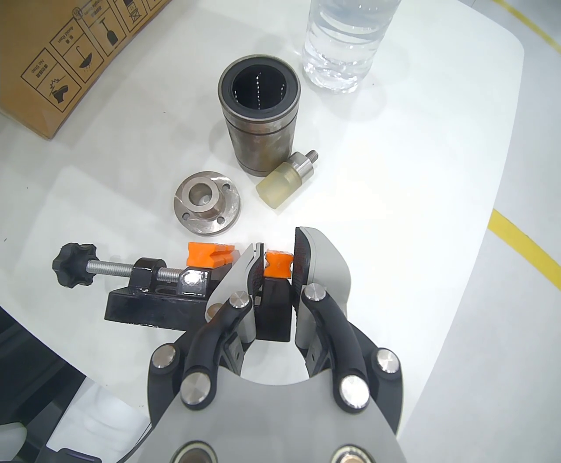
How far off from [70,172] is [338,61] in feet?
0.876

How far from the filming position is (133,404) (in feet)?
0.524

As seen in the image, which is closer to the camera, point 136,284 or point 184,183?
point 136,284

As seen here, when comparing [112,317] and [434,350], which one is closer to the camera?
[112,317]

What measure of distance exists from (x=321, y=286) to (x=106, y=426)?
1.890 ft

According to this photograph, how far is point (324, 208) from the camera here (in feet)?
0.635

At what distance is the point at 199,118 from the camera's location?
0.205 meters

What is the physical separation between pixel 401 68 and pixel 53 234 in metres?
0.390

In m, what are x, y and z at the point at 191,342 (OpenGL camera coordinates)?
(-0.030, -0.038, -0.074)

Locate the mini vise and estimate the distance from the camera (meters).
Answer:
(145, 299), 0.110 meters

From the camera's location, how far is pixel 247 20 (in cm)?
22.8

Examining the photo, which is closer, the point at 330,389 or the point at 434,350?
the point at 330,389

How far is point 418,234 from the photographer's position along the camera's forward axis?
193mm

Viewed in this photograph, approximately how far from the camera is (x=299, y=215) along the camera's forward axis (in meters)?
0.191

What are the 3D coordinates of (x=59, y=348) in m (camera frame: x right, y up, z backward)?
(-0.181, -0.094, -0.163)

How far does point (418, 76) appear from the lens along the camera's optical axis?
0.222 meters

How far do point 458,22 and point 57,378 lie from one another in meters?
0.886

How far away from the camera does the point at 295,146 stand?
203 millimetres
